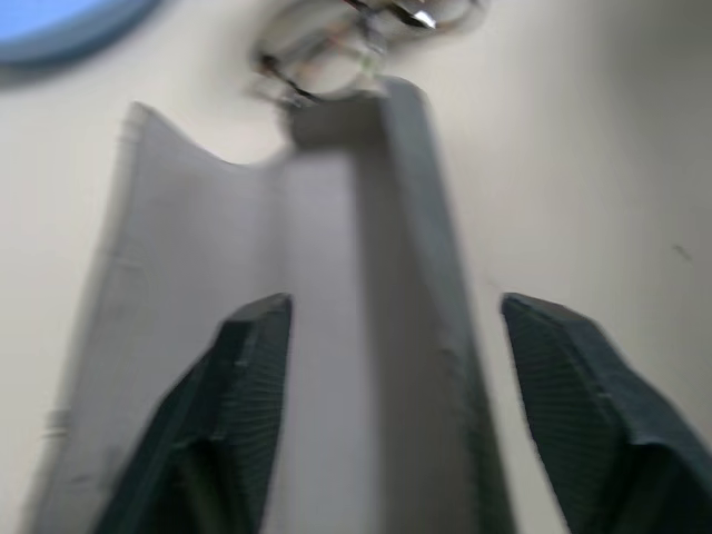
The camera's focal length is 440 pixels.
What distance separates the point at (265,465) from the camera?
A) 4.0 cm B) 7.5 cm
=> B
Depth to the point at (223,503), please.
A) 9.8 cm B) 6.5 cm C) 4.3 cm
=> B
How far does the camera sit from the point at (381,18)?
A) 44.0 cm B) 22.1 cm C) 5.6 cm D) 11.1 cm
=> B
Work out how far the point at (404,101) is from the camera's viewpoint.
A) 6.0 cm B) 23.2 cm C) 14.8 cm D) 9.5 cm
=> C
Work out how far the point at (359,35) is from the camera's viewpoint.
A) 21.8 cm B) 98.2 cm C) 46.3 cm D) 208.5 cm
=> A
